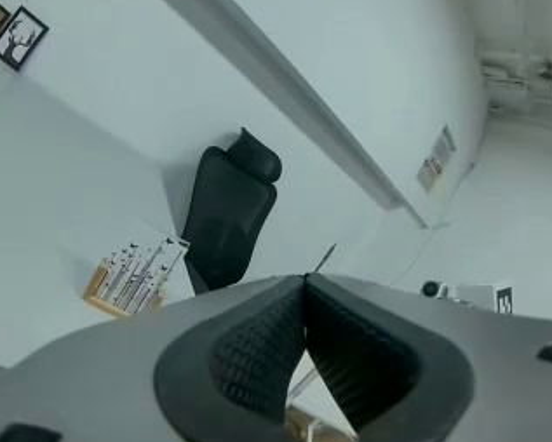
distance camera the spot at (239, 167)
I'd estimate 1.15m.
distance camera the spot at (458, 260)
I'd estimate 2.08m.
distance camera the spot at (420, 192)
I'd estimate 1.95m.
distance camera the holder located at (136, 275)
I'd estimate 0.37m.
distance camera the spot at (119, 11)
I'd estimate 0.71m.
distance camera the spot at (371, 105)
I'd estimate 1.29m.
How far is the spot at (218, 164) from me, looking through this camera?
Approximately 1.06m.
